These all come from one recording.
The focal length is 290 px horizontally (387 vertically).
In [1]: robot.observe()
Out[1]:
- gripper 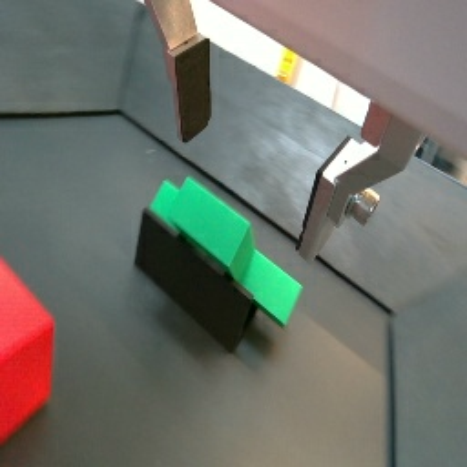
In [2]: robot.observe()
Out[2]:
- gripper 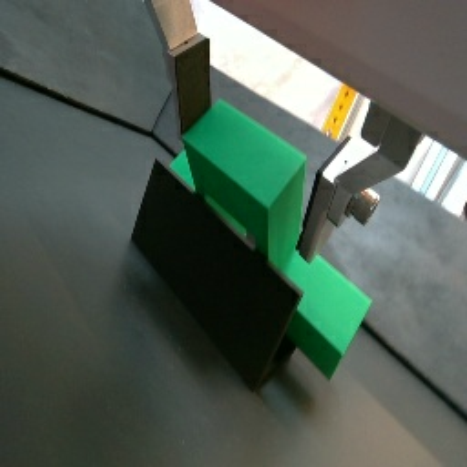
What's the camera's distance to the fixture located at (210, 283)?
171 mm

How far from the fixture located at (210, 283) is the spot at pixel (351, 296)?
82 mm

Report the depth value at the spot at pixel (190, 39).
138 mm

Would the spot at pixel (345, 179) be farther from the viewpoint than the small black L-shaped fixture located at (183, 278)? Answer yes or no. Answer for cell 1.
no

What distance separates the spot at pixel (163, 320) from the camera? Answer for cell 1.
253 mm

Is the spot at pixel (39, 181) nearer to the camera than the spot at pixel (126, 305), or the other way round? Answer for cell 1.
the spot at pixel (126, 305)

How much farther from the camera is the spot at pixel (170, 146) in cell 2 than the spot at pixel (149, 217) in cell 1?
245 mm

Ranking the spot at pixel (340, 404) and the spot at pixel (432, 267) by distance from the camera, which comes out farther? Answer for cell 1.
the spot at pixel (432, 267)

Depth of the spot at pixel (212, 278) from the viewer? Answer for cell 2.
170 mm

